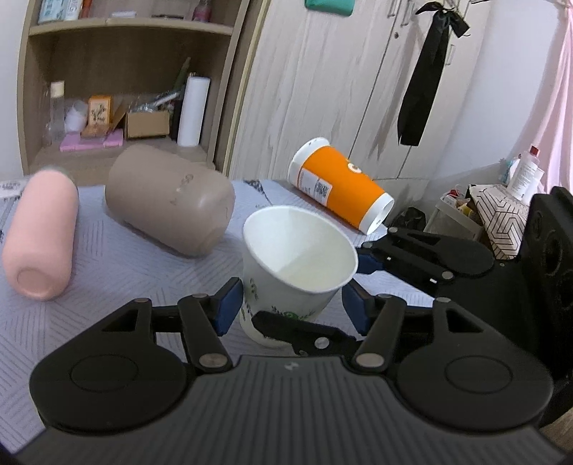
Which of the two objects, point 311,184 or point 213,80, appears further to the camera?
point 213,80

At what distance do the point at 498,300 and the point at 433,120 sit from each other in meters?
1.117

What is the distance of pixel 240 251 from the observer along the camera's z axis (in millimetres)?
251

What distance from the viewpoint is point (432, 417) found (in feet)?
0.122

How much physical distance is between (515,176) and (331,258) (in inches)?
32.70

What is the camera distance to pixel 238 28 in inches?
18.38

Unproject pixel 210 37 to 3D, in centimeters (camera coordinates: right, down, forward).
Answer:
(-21.0, -48.5, 56.2)

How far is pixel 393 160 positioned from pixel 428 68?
42.2 cm

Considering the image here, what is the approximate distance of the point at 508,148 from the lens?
0.920 m

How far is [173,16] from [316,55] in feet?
1.273

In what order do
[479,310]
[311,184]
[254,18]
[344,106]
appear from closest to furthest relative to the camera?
[479,310] < [311,184] < [254,18] < [344,106]

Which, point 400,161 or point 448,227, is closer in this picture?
point 448,227

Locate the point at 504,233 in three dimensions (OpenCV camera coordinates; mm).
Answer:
(520, 33, 491)

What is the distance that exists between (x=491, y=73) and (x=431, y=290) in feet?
4.602

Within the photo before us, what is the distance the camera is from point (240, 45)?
493 millimetres

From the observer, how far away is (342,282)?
0.128 m

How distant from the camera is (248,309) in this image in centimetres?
15.4

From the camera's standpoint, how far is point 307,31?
48.8 cm

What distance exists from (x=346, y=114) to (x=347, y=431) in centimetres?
75.6

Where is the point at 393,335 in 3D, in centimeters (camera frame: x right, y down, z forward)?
(3.1, 3.4, 7.0)

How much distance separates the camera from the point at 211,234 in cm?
21.3

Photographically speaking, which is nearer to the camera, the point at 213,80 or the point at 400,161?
the point at 213,80

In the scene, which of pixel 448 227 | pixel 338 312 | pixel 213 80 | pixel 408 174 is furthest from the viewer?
pixel 408 174
